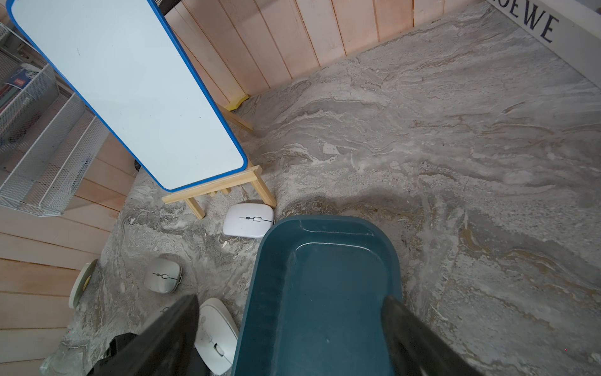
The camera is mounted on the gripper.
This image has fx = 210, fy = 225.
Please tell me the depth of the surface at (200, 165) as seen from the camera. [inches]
13.8 in.
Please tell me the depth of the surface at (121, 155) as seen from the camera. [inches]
27.8 in.
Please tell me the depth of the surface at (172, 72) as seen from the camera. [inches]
10.3 in.
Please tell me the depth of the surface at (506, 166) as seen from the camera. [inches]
10.2 in.
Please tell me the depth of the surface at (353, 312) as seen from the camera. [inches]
10.3 in.
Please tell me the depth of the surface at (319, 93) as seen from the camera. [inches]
18.2 in.
